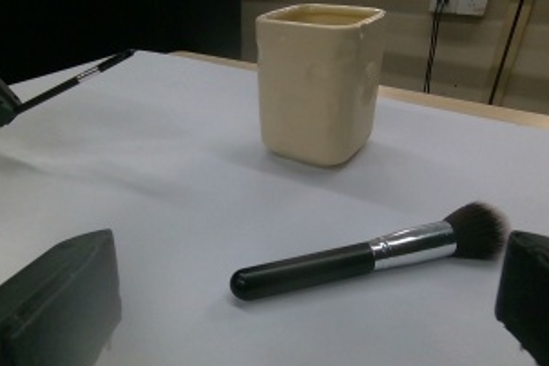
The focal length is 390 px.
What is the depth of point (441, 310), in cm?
20.3
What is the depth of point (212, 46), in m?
1.35
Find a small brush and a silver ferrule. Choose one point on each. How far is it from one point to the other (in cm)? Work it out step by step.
Small brush: pixel (468, 236), depth ≈ 22.4 cm
Silver ferrule: pixel (419, 243), depth ≈ 22.3 cm
Gap in the image plane ≈ 2.9 cm
Depth gap = 22.4 − 22.3 = 0.1 cm
Distance = √(gap in the image plane² + depth gap²) = √(2.9² + 0.1²) = 2.9 cm
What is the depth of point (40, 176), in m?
0.33
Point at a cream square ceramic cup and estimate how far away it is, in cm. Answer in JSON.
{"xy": [321, 40], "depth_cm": 26.0}
